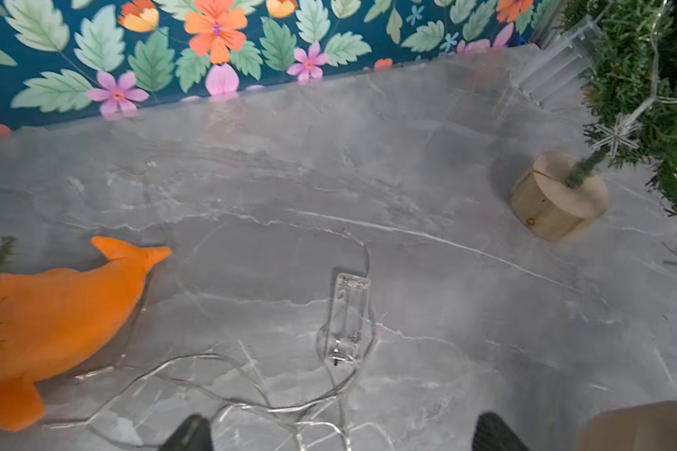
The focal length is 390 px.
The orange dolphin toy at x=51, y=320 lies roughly 11.2 inches from the fingertips.
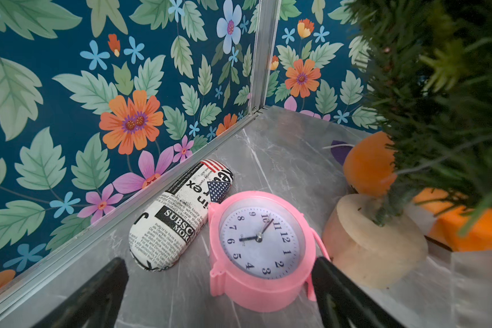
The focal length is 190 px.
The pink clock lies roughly 3.9 inches from the fingertips.
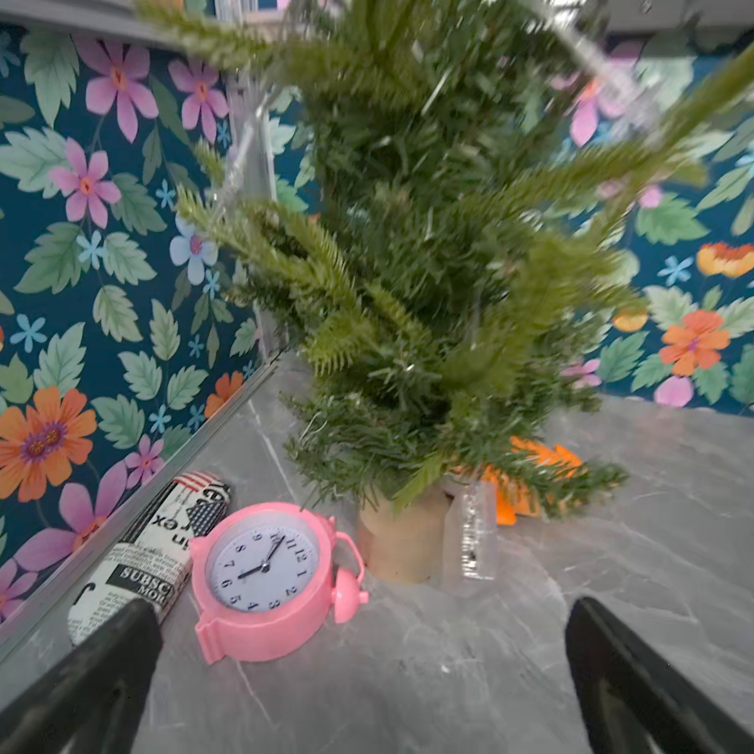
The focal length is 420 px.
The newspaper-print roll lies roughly 11.5 inches from the fingertips.
